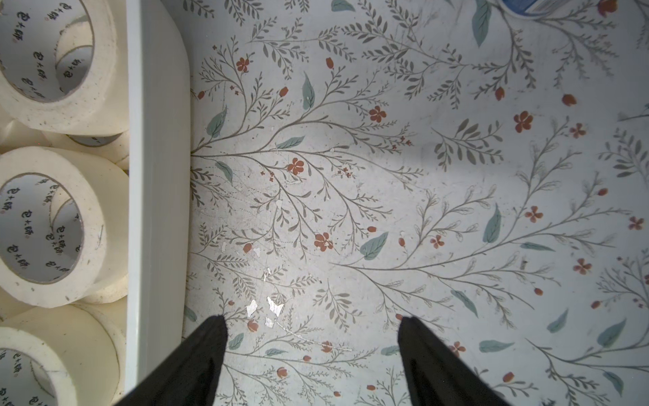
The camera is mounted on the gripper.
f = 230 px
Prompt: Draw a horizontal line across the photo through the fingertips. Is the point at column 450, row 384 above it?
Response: no

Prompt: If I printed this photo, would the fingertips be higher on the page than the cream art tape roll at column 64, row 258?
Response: no

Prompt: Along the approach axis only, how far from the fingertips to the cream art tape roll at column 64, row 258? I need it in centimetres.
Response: 10.0

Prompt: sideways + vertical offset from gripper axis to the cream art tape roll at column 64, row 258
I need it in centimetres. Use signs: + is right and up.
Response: (-23.4, -5.1)

